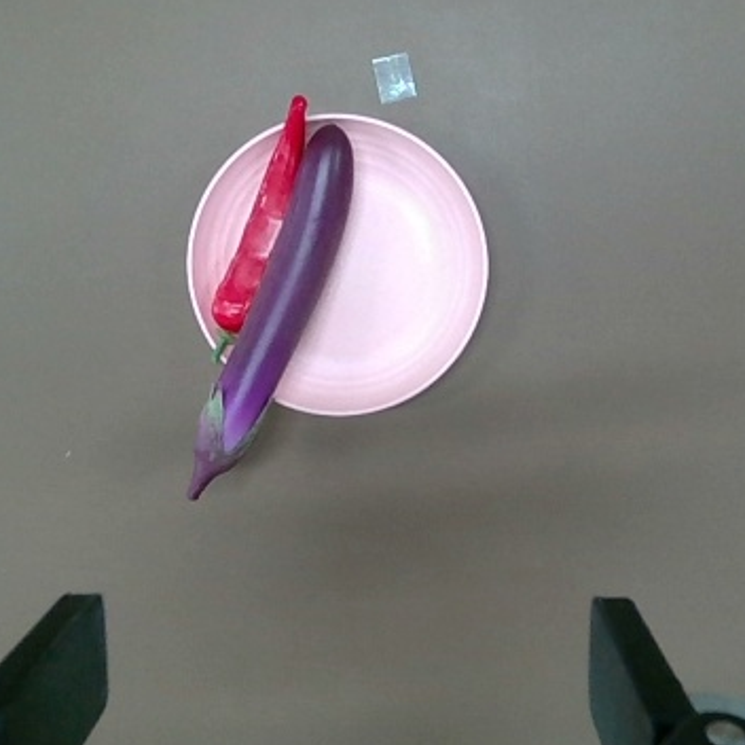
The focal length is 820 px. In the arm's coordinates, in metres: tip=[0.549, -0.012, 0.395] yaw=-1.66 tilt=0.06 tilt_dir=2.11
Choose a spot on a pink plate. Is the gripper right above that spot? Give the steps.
Pink plate: at (392, 322)
Spot straight below the gripper: (417, 325)
Gap right in the image ≈ -0.016 m
Gap up in the image ≈ 0.002 m
Image right, in the arm's axes = (cos(yaw), sin(yaw)) = (cos(-1.66), sin(-1.66)) = (-0.089, -0.996)
Image up, in the arm's axes = (-sin(yaw), cos(yaw)) = (0.996, -0.089)
Move = gap right · image right + gap up · image up = -0.016 · (-0.089, -0.996) + 0.002 · (0.996, -0.089) = (0.003, 0.016) m
Target = tip + move = (0.549, -0.012) + (0.003, 0.016) = (0.552, 0.004) m
Length of the move = √(0.003² + 0.016²) = 0.016 m
Lined up (within 0.02 m)? 0.016 < 0.02, so yes
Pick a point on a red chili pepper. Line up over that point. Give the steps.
Red chili pepper: at (233, 297)
Spot straight below the gripper: (417, 325)
Gap right in the image ≈ -0.118 m
Gap up in the image ≈ 0.023 m
Image right, in the arm's axes = (cos(yaw), sin(yaw)) = (cos(-1.66), sin(-1.66)) = (-0.089, -0.996)
Image up, in the arm's axes = (-sin(yaw), cos(yaw)) = (0.996, -0.089)
Move = gap right · image right + gap up · image up = -0.118 · (-0.089, -0.996) + 0.023 · (0.996, -0.089) = (0.033, 0.115) m
Target = tip + move = (0.549, -0.012) + (0.033, 0.115) = (0.582, 0.103) m
Length of the move = √(0.033² + 0.115²) = 0.120 m
Lined up already (within 0.02 m)? 0.120 ≥ 0.02, so no
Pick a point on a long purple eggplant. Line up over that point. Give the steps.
Long purple eggplant: at (318, 210)
Spot straight below the gripper: (417, 325)
Gap right in the image ≈ -0.059 m
Gap up in the image ≈ 0.078 m
Image right, in the arm's axes = (cos(yaw), sin(yaw)) = (cos(-1.66), sin(-1.66)) = (-0.089, -0.996)
Image up, in the arm's axes = (-sin(yaw), cos(yaw)) = (0.996, -0.089)
Move = gap right · image right + gap up · image up = -0.059 · (-0.089, -0.996) + 0.078 · (0.996, -0.089) = (0.083, 0.052) m
Target = tip + move = (0.549, -0.012) + (0.083, 0.052) = (0.632, 0.040) m
Length of the move = √(0.083² + 0.052²) = 0.098 m
Lined up already (within 0.02 m)? 0.098 ≥ 0.02, so no
